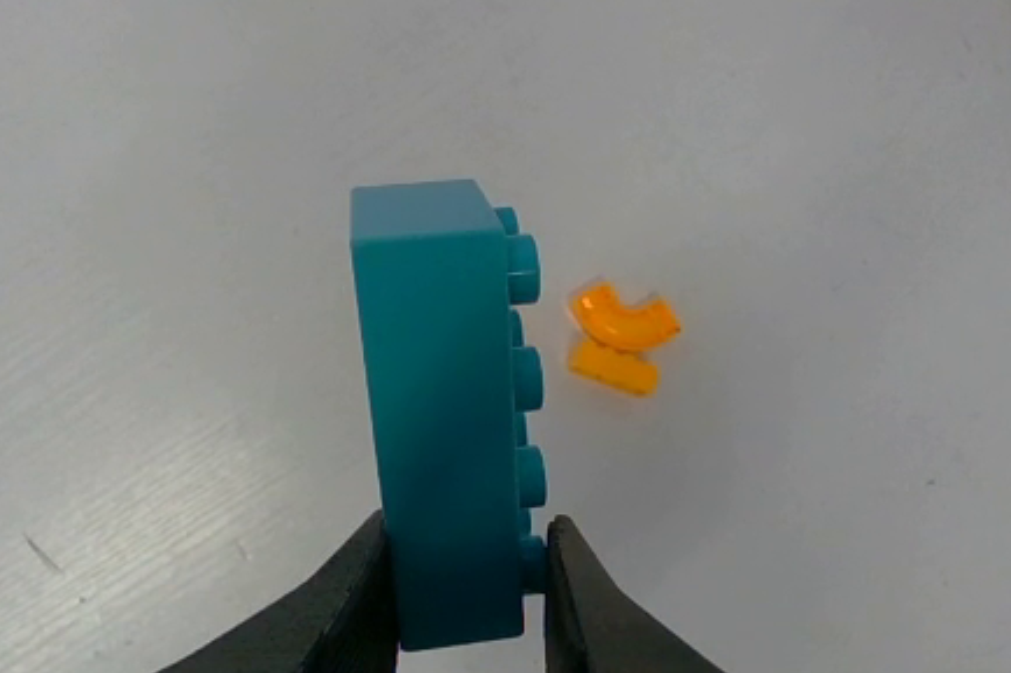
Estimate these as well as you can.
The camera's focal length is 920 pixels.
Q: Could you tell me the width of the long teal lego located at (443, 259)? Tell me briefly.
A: Around 2.3 cm, I'd say.
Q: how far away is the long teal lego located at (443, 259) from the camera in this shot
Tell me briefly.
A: Depth: 11.2 cm.
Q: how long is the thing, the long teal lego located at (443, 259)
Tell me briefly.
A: Approximately 6.8 cm.
